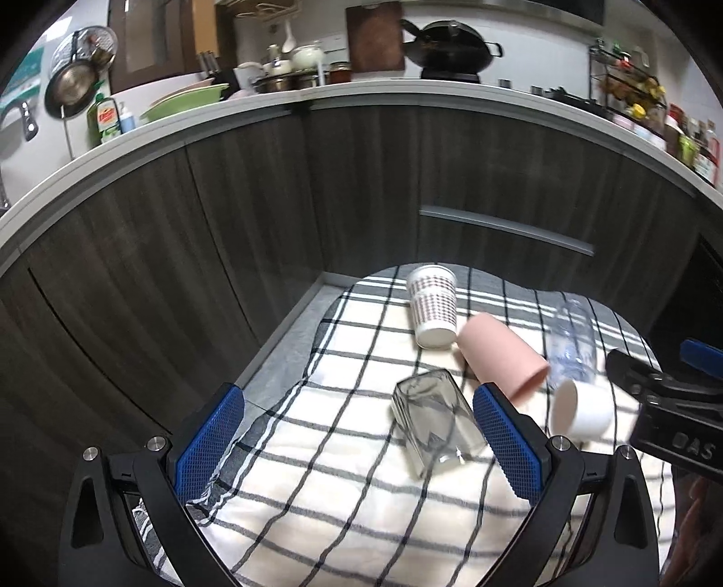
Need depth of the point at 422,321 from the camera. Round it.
It's roughly 33 cm from the lens.
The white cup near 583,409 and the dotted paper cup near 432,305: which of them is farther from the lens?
My answer is the dotted paper cup.
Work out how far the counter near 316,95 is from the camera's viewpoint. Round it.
Its depth is about 66 cm.
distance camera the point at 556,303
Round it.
The camera is 40 cm from the point at 556,303.
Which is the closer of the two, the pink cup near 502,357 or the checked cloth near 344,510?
The checked cloth sits closer.
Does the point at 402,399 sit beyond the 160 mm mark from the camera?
Yes
